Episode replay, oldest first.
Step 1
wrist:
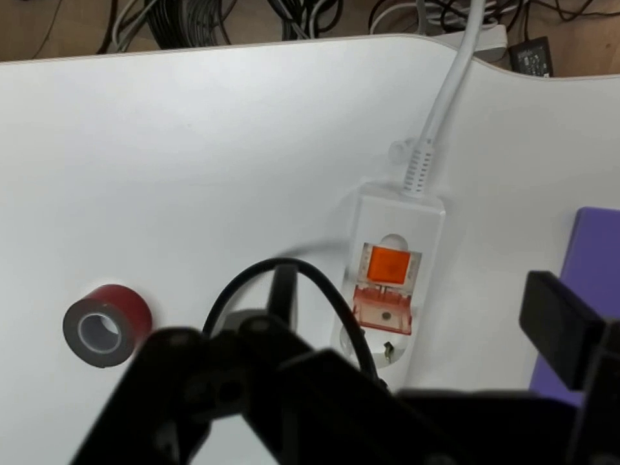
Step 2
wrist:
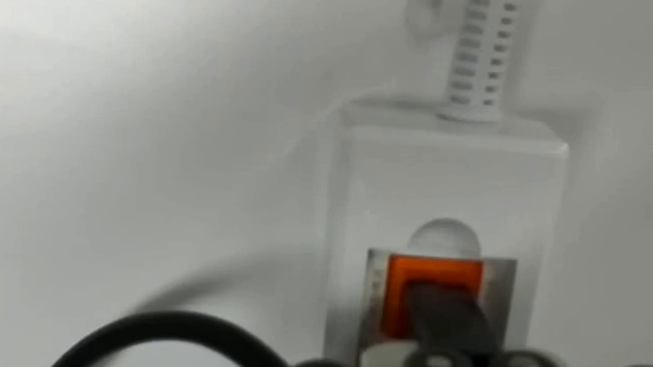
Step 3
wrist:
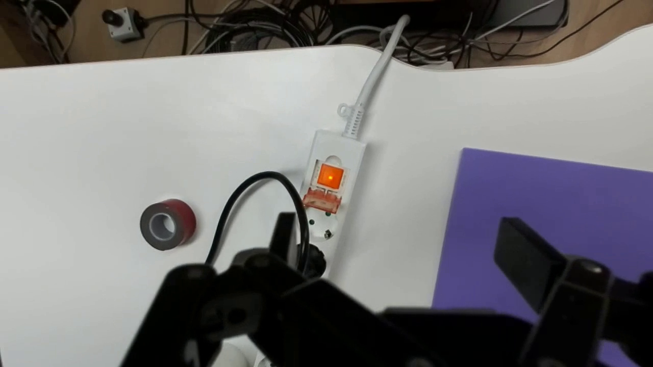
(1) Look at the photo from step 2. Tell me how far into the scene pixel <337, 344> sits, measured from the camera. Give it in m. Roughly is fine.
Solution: roughly 0.18 m
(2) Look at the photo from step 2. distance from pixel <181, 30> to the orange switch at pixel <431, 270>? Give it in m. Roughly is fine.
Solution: roughly 0.08 m
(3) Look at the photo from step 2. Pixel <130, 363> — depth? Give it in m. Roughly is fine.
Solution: roughly 0.21 m
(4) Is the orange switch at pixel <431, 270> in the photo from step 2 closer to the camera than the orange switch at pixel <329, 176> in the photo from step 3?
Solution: yep
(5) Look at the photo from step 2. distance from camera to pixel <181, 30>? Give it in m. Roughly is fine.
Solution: roughly 0.19 m
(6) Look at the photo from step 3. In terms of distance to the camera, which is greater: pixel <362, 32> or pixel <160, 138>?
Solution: pixel <362, 32>
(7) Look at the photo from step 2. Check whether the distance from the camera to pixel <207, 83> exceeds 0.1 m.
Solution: yep
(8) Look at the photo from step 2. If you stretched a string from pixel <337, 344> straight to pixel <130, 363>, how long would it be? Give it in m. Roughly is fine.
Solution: roughly 0.07 m
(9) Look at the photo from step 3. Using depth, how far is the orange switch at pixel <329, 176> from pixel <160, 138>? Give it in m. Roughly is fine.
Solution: roughly 0.19 m
